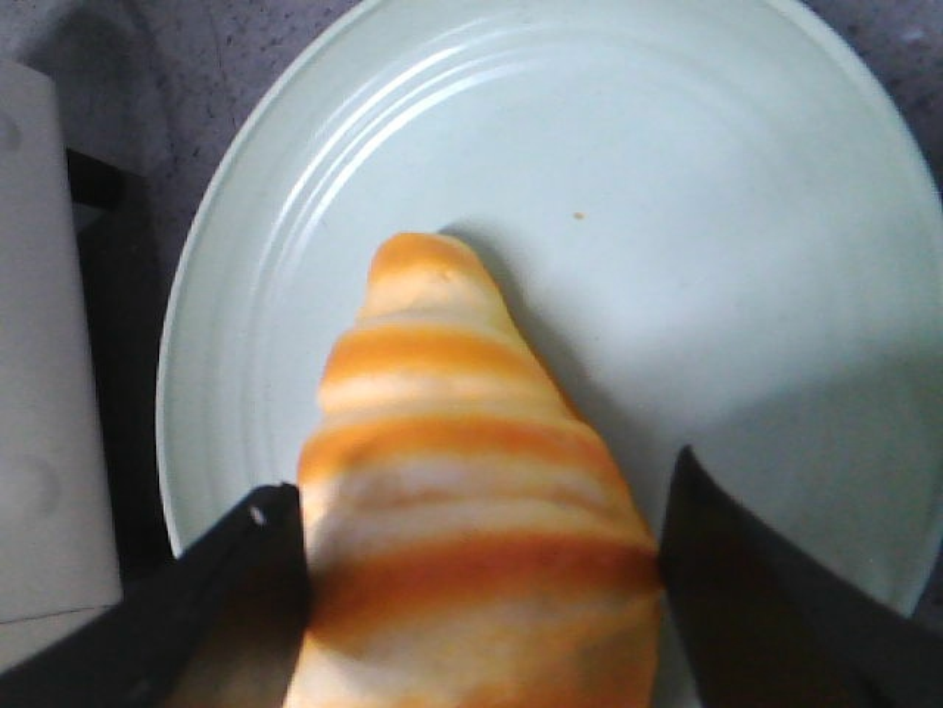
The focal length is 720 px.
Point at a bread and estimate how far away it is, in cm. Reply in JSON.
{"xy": [479, 542], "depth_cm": 11.5}
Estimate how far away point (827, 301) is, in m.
0.139
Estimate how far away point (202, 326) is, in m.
0.221
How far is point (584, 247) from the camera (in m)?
0.178
